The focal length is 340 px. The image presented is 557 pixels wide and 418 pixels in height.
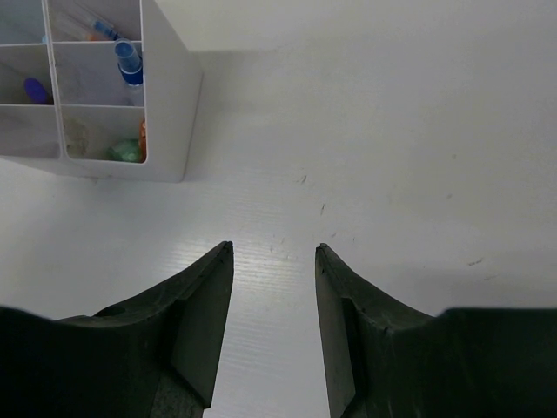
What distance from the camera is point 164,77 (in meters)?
0.321

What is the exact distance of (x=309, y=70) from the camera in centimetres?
37.7

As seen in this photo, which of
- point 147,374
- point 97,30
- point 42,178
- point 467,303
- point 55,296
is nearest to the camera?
point 147,374

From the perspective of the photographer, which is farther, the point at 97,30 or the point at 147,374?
the point at 97,30

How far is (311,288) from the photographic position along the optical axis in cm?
33.3

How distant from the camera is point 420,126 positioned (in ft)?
1.118

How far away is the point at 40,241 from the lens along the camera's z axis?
1.332 ft

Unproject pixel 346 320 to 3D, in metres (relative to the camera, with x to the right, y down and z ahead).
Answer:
(0.013, 0.024, 0.072)

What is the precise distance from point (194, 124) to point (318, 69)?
153 millimetres

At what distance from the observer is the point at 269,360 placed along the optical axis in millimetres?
328

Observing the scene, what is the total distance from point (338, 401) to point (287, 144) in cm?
30.3

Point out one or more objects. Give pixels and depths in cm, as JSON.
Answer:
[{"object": "table", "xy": [392, 131], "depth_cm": 34.6}]

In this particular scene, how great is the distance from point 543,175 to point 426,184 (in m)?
0.103

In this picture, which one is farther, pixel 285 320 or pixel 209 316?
pixel 285 320

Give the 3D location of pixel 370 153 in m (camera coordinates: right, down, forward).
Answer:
(0.085, -0.054, 0.346)

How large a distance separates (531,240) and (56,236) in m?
0.504

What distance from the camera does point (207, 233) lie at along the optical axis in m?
0.365

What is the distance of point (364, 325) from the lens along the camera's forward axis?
64 millimetres
